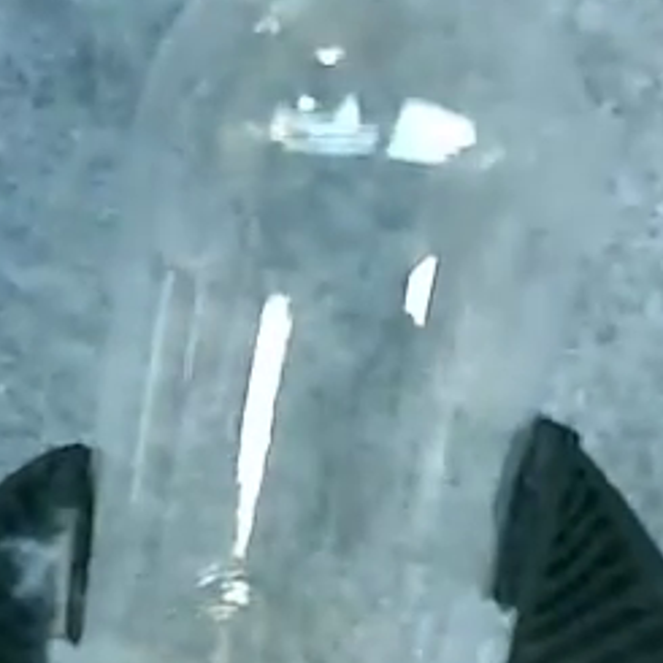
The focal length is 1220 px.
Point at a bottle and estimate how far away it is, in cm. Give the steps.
Location: (323, 377)
Edges: (111, 320), (536, 373)
Size in the image = √((536 − 111)² + (373 − 320)²) = 428 px
Real size ≈ 4.6 cm
Depth = focal length × real size / size in the image = 1220 × 4.6 / 428 = 13.1 cm
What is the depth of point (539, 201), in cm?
12.4
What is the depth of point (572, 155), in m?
0.125
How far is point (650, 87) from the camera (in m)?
0.126
